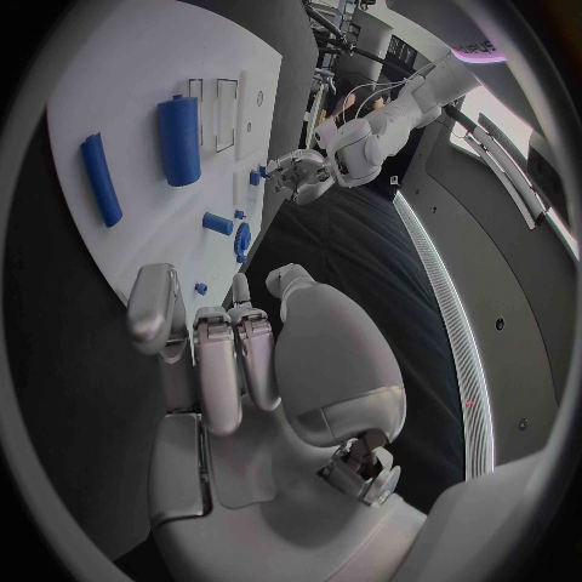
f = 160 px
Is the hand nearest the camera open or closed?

It looks open.

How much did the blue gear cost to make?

The photo can't tell me what the gear cost.

For this photo, is the spot at pixel column 209, row 211 or the spot at pixel column 313, row 254 closer to the camera?

spot at pixel column 209, row 211

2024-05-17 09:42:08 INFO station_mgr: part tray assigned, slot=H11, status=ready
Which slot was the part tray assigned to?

Slot H11.

Determine whether the spot at pixel column 227, row 230 or the cylinder located at column 180, row 138 is closer to the camera.

cylinder located at column 180, row 138

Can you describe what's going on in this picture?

A grey robotic hand is in the foreground beside a white tabletop holding several blue parts, with another robotic hand reaching over the table's far edge, all seen through a round fisheye view.

How long would a straight line from the spot at pixel column 294, row 125 to the cylinder located at column 180, row 138 be? Give it in millimeters. Just the number.

584

